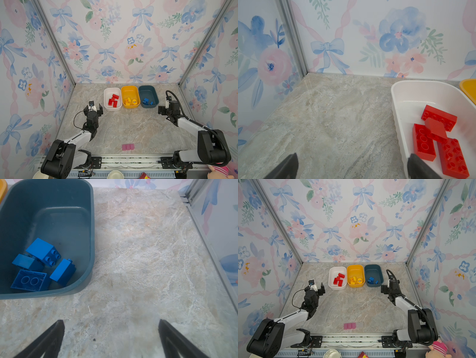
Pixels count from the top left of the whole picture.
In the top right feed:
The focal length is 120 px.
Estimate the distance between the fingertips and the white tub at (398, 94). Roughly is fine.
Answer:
About 294mm.
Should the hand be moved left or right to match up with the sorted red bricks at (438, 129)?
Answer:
Right.
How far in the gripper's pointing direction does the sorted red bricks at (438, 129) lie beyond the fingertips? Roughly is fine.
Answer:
About 125mm.
